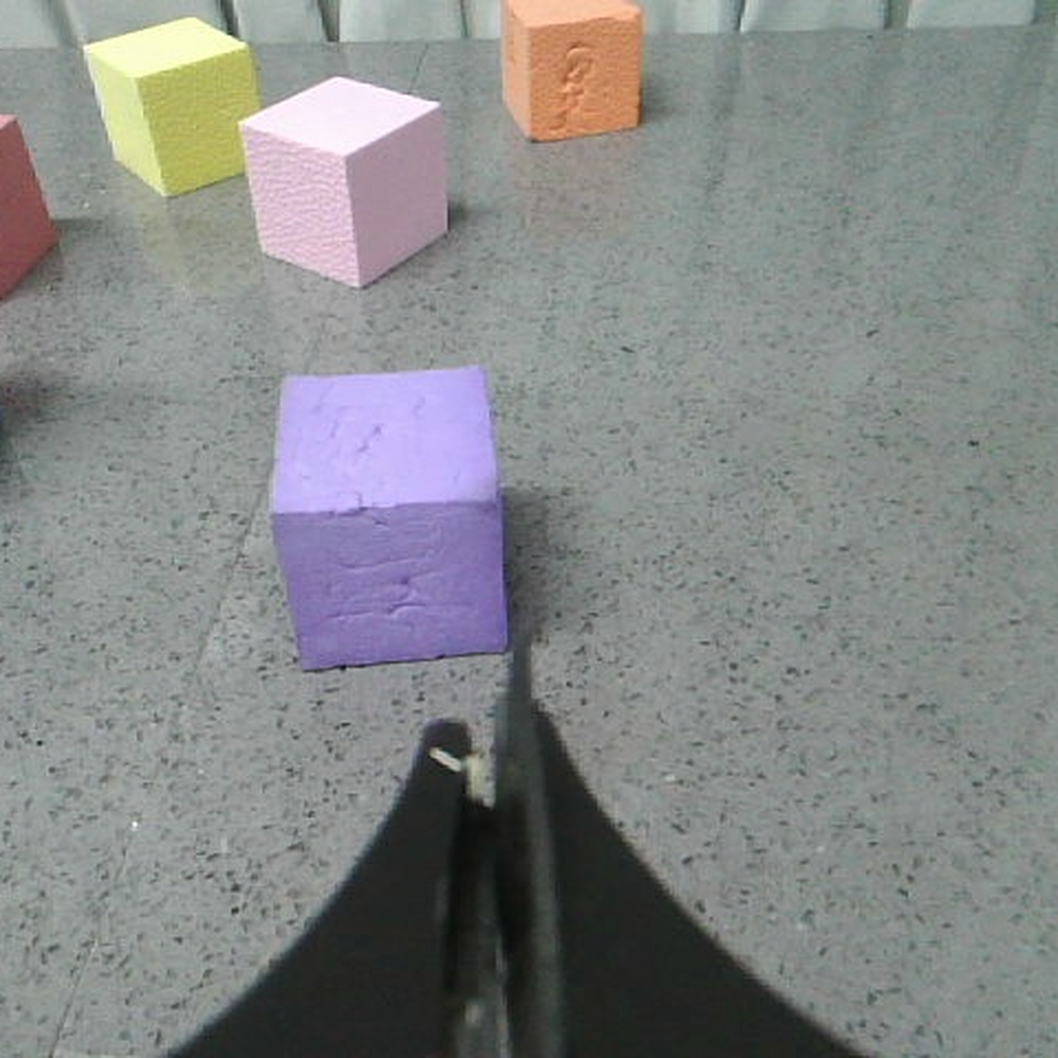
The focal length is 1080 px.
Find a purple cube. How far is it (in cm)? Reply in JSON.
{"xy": [389, 514], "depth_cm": 27.1}
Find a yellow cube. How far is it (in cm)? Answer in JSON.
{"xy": [173, 102], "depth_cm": 51.8}
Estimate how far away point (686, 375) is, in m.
0.40
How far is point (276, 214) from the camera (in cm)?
47.0
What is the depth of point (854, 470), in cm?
35.9
